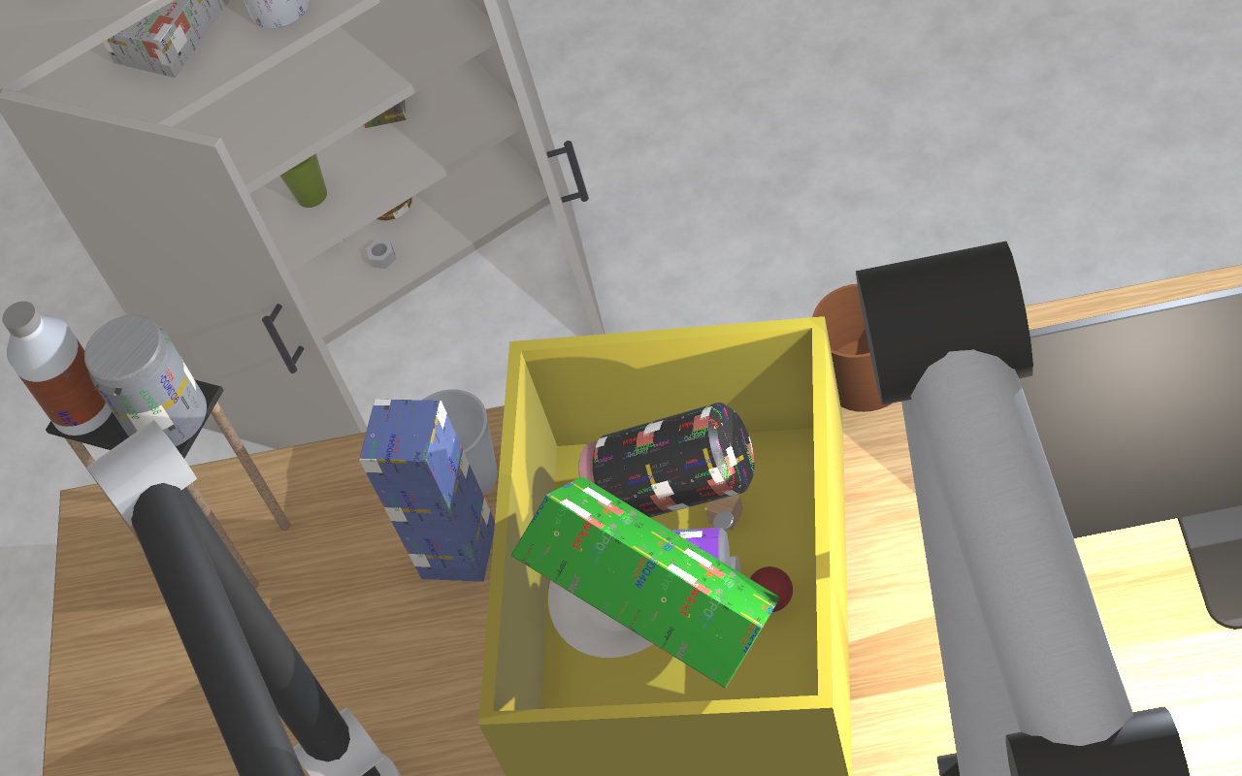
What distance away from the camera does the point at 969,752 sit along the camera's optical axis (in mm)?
1635

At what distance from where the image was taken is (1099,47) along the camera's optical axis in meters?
3.270

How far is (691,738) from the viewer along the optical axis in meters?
1.825

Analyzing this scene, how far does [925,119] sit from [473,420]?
1341 millimetres

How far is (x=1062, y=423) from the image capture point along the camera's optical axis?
5.796 ft

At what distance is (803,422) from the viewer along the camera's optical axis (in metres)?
2.119

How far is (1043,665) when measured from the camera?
4.147ft

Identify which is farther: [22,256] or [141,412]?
[22,256]

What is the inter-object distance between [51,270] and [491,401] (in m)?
0.804

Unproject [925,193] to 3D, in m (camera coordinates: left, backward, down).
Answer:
(-0.449, -3.171, -0.287)

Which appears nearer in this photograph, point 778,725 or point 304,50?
point 778,725

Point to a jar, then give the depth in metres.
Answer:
(145, 378), 1.868 metres

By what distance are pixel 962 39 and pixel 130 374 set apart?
183.1 centimetres

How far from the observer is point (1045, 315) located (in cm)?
215.5

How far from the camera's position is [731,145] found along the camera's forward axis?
3.293 meters

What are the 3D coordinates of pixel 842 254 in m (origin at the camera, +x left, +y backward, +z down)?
(-0.323, -3.135, -0.195)

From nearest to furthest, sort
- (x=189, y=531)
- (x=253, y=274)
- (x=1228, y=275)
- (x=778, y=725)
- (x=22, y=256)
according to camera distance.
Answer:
(x=189, y=531) → (x=778, y=725) → (x=1228, y=275) → (x=253, y=274) → (x=22, y=256)

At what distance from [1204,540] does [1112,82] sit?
1405 millimetres
